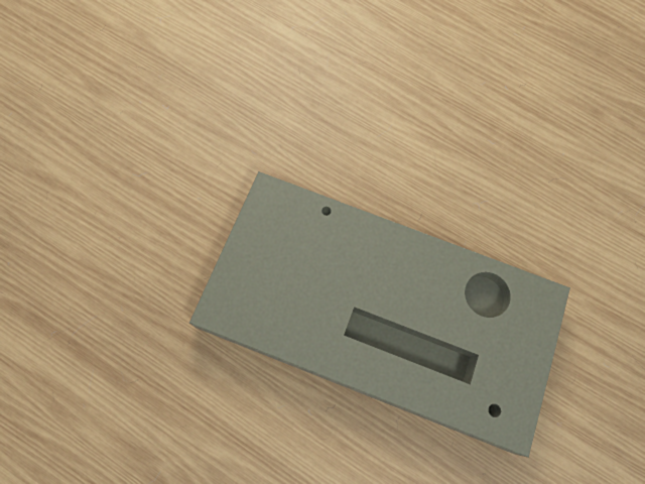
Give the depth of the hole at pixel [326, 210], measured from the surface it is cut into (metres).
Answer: 0.005
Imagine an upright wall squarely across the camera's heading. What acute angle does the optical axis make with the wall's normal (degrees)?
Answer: 73
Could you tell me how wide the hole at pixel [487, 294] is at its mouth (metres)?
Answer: 0.028
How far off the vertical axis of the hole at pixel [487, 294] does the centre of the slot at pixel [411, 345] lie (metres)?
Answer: 0.056
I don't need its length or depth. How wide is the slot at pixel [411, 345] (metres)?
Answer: 0.018
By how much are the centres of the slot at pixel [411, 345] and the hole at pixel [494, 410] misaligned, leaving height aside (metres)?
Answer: 0.058
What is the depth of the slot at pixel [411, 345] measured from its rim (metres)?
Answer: 0.017
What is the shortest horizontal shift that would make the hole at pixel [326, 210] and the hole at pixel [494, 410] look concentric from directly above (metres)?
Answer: 0.150
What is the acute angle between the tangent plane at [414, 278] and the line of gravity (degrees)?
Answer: 90
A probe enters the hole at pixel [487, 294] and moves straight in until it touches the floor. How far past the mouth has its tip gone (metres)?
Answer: 0.012
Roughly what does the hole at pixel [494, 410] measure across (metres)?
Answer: 0.007
